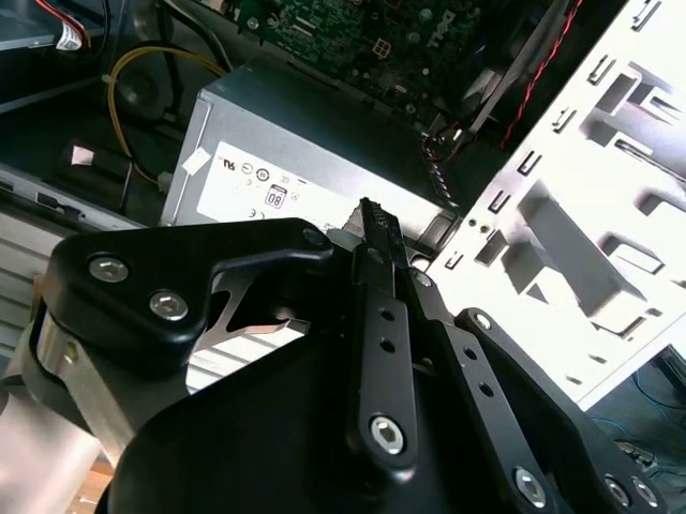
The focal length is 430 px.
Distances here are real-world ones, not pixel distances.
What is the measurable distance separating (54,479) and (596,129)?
55.4cm

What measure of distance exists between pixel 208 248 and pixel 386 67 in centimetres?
26.6

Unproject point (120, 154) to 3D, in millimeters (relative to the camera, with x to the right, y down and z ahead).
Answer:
(-115, -51, 219)

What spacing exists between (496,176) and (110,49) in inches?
11.69

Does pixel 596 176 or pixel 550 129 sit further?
pixel 596 176

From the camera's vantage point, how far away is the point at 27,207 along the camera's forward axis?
0.22 m

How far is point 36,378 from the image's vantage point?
84mm

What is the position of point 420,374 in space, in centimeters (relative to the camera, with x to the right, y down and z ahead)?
(1.7, 2.6, 9.3)

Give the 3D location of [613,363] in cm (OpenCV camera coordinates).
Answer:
(31.5, 12.7, 48.6)

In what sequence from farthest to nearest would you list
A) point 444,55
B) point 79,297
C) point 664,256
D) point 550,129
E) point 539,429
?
point 664,256 → point 444,55 → point 550,129 → point 539,429 → point 79,297

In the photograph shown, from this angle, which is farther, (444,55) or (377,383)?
(444,55)

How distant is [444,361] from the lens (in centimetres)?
9.2

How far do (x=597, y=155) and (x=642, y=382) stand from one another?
166.1 cm

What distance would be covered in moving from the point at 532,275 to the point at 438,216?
7.96 inches

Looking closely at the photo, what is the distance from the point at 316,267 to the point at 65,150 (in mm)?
175

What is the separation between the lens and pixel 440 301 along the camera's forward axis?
0.394 feet

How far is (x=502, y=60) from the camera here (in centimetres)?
20.5

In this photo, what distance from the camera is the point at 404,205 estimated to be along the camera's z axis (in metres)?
0.22

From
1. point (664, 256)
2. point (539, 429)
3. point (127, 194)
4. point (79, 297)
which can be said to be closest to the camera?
point (79, 297)

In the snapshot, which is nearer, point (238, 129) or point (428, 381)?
point (428, 381)

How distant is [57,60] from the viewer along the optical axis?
0.27 m

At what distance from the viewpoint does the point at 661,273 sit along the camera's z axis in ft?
1.31

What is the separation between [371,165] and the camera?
21.6cm
